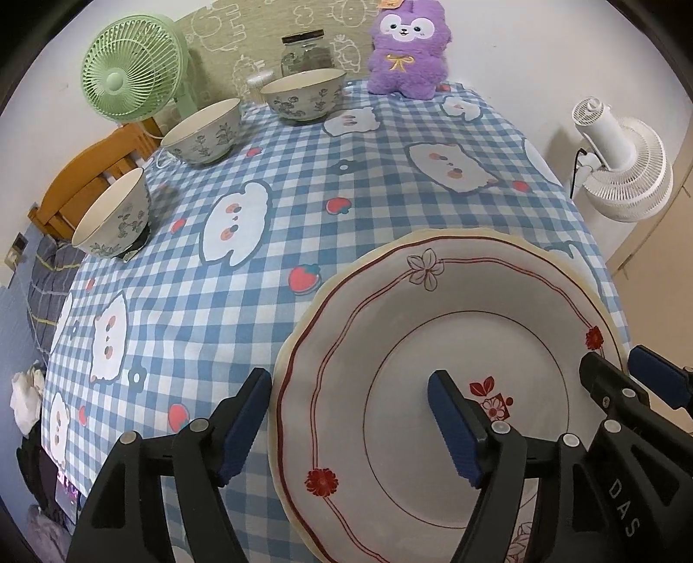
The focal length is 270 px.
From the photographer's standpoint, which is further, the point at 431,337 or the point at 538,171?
the point at 538,171

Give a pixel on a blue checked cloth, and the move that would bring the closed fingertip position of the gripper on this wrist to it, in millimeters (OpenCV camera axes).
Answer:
(303, 208), offset (-41, -120, 97)

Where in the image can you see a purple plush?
[407, 48]

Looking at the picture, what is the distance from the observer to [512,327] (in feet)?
0.410

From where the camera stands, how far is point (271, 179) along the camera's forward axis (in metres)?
0.260

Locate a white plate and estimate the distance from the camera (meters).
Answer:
[433, 347], 0.127 meters

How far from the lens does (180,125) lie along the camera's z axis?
0.906 feet

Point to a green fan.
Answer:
[130,69]

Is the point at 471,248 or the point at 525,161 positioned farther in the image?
the point at 525,161

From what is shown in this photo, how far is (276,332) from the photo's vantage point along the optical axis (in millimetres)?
174

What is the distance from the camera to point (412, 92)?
327mm

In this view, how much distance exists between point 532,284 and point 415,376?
7.9 centimetres

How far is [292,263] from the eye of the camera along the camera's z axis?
199 millimetres

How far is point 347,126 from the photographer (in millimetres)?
298

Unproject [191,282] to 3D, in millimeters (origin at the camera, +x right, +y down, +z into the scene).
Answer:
(-140, -18, 206)

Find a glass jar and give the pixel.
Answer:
(306, 52)

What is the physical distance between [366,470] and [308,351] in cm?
6.1

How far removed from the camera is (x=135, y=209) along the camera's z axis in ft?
0.663

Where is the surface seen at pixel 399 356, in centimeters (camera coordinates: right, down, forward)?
(2.4, 2.6, 12.6)

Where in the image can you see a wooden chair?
(87,169)

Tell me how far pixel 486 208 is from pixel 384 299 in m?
0.158

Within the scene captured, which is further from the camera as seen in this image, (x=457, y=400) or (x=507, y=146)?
(x=507, y=146)

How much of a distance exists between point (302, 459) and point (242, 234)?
0.197 m
